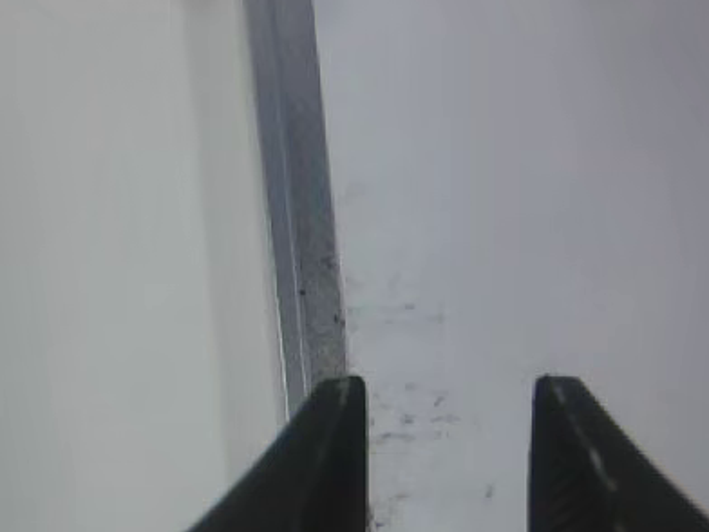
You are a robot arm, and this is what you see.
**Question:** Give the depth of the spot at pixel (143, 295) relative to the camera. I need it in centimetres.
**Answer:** 23 cm.

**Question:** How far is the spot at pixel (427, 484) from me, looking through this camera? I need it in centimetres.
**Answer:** 23 cm.

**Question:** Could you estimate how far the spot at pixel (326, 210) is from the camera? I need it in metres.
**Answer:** 0.23 m.

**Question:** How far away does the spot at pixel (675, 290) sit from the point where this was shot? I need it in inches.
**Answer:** 9 in.

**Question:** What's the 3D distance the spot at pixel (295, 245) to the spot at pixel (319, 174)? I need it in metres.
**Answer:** 0.02 m.

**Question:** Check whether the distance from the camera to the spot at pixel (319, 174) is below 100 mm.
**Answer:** No.

